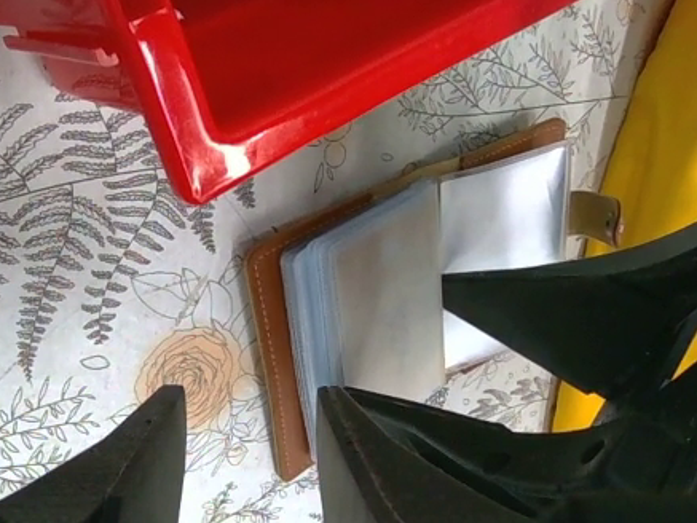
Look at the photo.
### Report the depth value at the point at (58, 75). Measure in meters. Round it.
Approximately 0.16 meters.

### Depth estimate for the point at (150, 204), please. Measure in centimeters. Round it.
The camera is 19 centimeters from the point at (150, 204).

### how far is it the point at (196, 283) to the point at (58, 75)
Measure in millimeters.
Just about 79 millimeters.

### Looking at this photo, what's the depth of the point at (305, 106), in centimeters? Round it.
That's 12 centimeters.

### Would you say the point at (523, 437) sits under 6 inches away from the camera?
no

